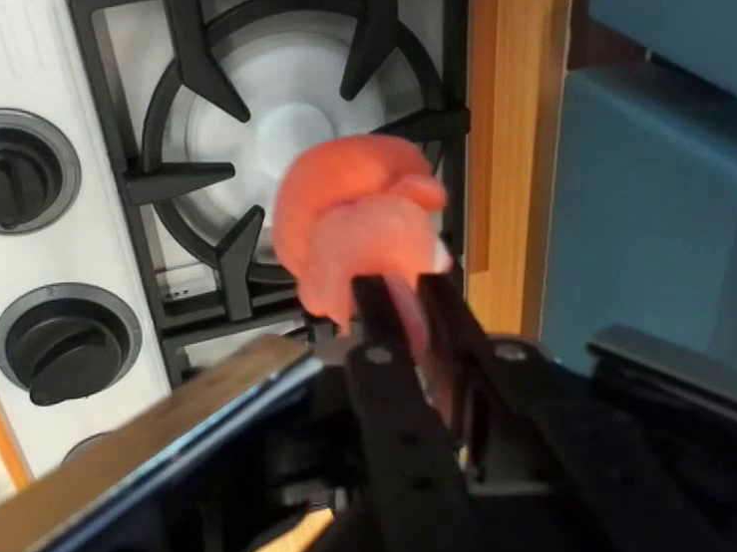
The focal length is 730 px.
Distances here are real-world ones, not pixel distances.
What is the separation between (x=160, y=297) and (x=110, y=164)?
0.180 ft

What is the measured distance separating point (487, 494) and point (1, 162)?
209 millimetres

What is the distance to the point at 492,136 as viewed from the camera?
31.7cm

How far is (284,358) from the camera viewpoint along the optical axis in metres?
0.120

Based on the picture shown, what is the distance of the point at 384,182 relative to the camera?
189 mm

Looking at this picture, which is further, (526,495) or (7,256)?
(7,256)

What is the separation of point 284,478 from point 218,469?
1.9cm

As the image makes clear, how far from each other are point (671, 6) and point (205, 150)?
0.494ft

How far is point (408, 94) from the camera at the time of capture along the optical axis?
10.84 inches

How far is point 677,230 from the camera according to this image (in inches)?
8.24

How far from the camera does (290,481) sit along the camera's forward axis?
12.1cm

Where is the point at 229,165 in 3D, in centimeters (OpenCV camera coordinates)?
(-4.9, -3.9, 25.2)

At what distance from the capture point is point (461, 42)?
26.5 centimetres

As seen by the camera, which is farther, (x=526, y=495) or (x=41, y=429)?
(x=41, y=429)

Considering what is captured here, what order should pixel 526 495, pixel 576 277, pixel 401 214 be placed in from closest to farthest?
pixel 526 495 → pixel 401 214 → pixel 576 277

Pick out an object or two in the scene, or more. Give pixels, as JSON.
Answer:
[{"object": "toy", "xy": [357, 211]}]

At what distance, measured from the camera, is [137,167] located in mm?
250

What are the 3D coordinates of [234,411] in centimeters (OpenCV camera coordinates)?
(-2.0, 2.0, 10.7)
